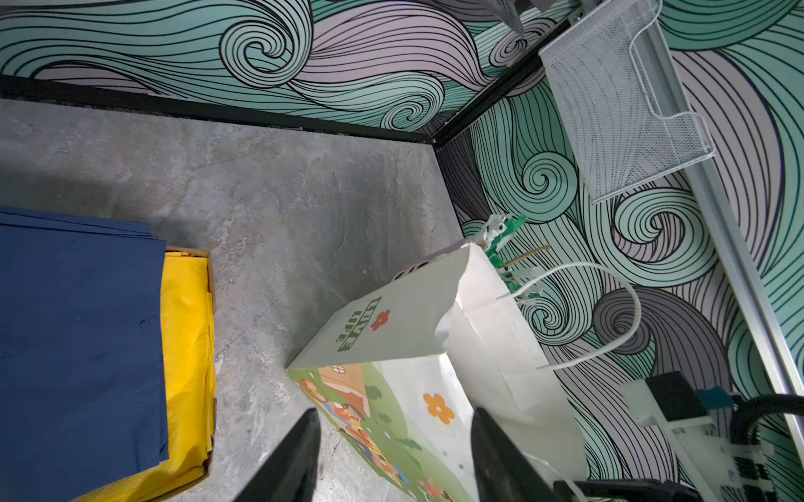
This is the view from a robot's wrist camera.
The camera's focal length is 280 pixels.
The white paper bag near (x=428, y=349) is how far from the camera?
7.6 inches
Is my end effector aligned on the white paper bag inside 0.9 inches?
no
